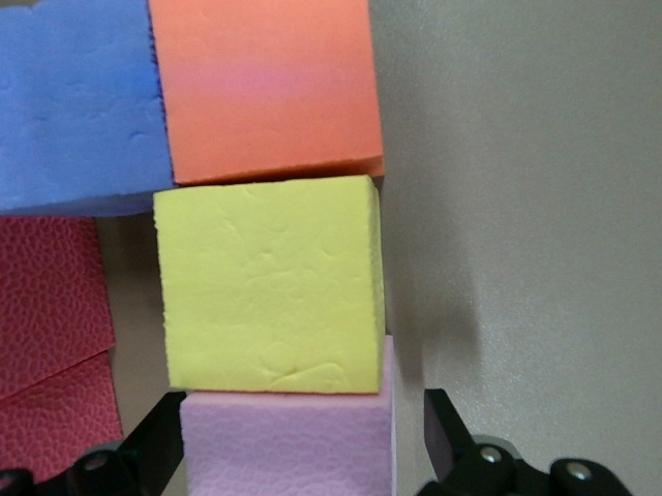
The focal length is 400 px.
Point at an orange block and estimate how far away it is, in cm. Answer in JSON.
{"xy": [270, 88], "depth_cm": 10.5}
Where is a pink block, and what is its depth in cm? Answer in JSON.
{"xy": [276, 444], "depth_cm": 10.9}
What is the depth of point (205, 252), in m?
0.111
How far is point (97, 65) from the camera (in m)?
0.114
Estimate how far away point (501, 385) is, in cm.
16.0
